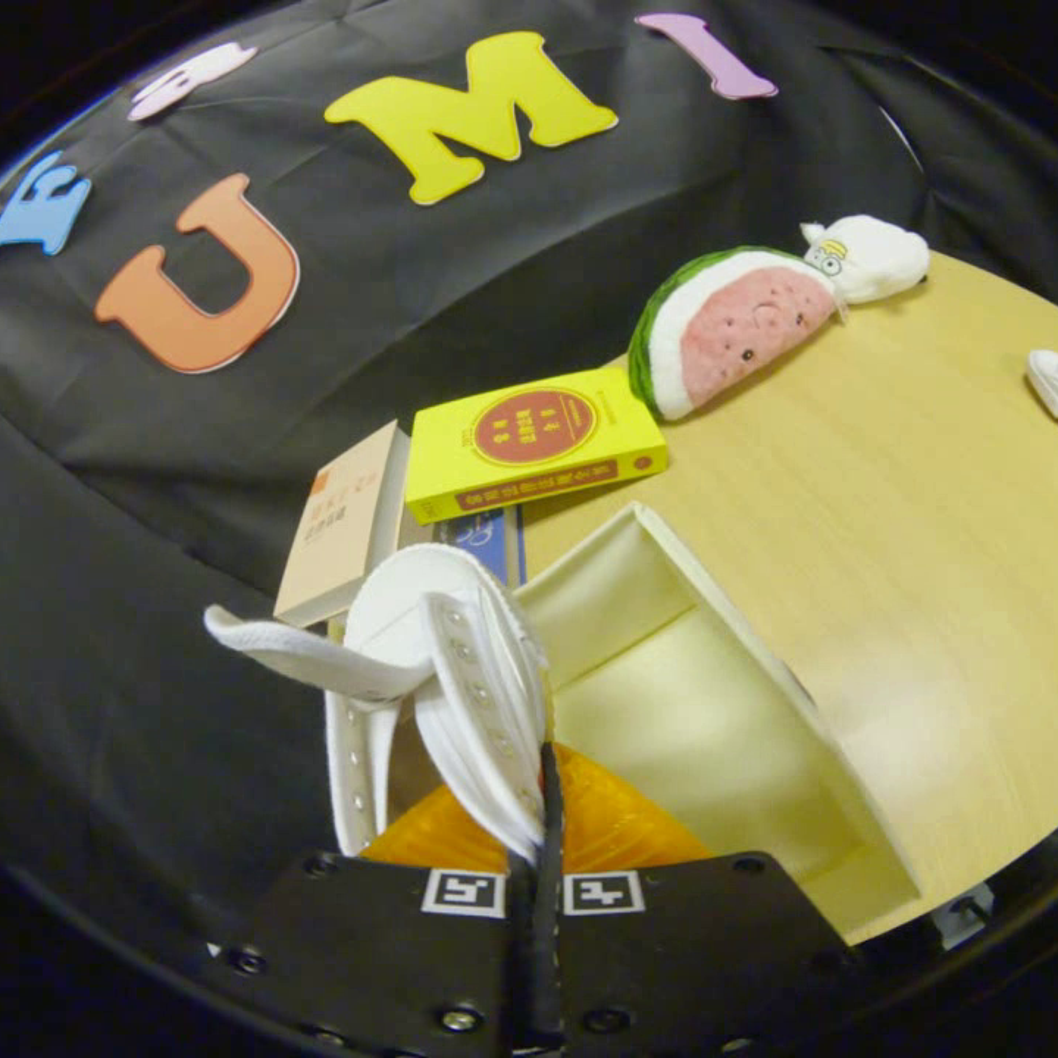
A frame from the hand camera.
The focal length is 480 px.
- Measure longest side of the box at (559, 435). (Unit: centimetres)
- 26.6 cm
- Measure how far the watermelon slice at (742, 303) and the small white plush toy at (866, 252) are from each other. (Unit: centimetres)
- 23.8 cm
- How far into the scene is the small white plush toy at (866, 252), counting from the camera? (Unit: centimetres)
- 37.7 cm
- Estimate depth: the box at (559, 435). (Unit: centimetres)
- 47.8 cm
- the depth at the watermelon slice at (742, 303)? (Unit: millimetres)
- 407 mm
